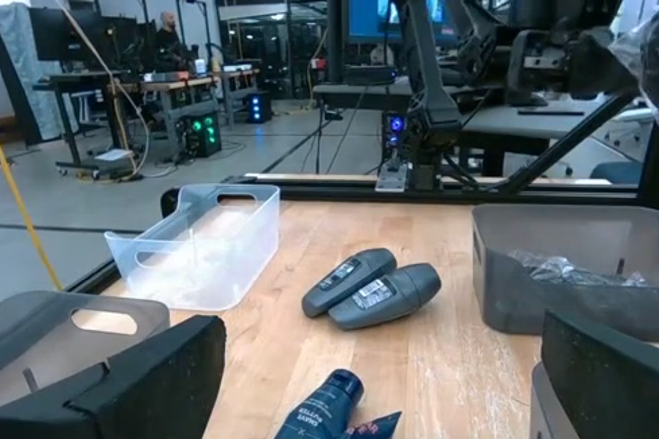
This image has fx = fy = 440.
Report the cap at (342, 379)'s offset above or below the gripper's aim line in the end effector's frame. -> down by 14.1 cm
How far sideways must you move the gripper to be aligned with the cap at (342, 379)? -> left by 1.0 cm
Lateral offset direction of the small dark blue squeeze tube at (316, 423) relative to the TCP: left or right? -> left
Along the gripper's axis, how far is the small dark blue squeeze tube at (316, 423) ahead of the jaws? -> about 12.8 cm
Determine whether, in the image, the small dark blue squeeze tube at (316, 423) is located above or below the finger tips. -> below
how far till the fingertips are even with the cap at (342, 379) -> about 16.5 cm
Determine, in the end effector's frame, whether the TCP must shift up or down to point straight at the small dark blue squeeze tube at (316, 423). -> down
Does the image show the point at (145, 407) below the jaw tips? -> yes
